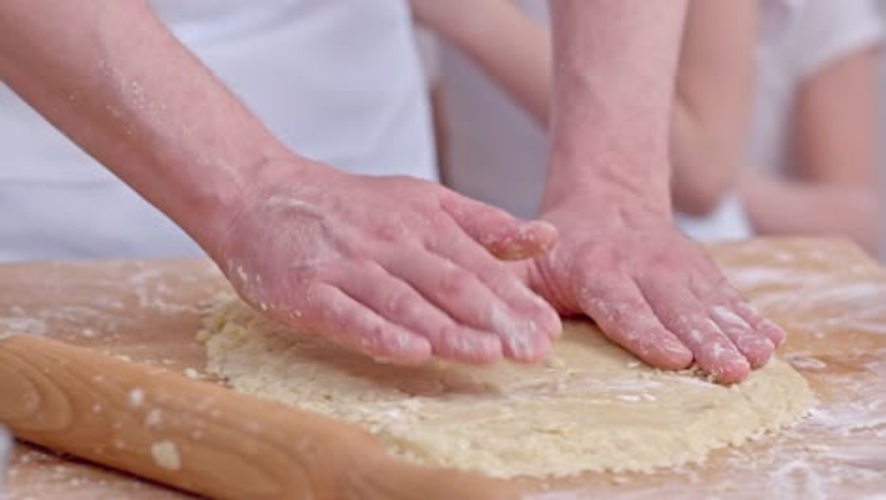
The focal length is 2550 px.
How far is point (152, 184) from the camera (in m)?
1.383
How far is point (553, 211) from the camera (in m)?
1.500
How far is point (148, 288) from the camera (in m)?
1.542
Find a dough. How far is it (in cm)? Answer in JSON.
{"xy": [510, 402], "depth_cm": 129.2}
